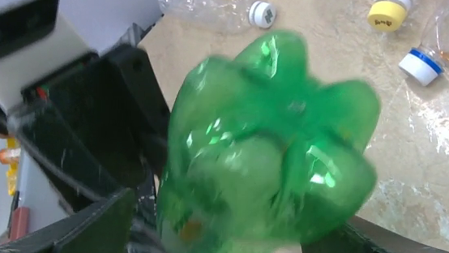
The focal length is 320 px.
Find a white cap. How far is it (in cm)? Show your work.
Pixel: (262, 14)
Edge pixels: (249, 10), (275, 18)
Span in the image = √((275 - 249)² + (18 - 10)²) = 27 px
Real span ≈ 3.6 cm
Distance from the camera = focal length · real span / span in the image = 320 · 3.6 / 27 = 42.7 cm
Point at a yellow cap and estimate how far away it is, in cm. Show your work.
Pixel: (386, 15)
Edge pixels: (369, 10), (402, 21)
Span in the image = √((402 - 369)² + (21 - 10)²) = 35 px
Real span ≈ 2.9 cm
Distance from the camera = focal length · real span / span in the image = 320 · 2.9 / 35 = 26.5 cm
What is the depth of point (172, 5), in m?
0.50
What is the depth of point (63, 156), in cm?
16.1
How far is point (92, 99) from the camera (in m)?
0.18
